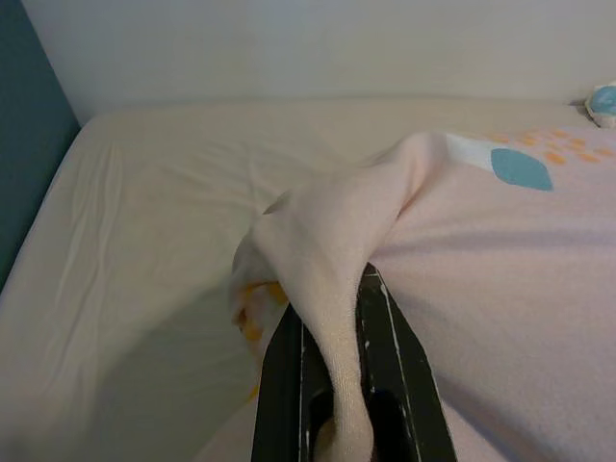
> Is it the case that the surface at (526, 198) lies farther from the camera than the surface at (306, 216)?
yes
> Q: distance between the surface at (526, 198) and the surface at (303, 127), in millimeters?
702 millimeters
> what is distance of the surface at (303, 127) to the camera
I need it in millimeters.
803 millimeters
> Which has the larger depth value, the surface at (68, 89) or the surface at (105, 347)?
the surface at (68, 89)
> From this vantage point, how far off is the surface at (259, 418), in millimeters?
62 millimeters
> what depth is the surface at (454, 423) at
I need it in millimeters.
82 millimeters
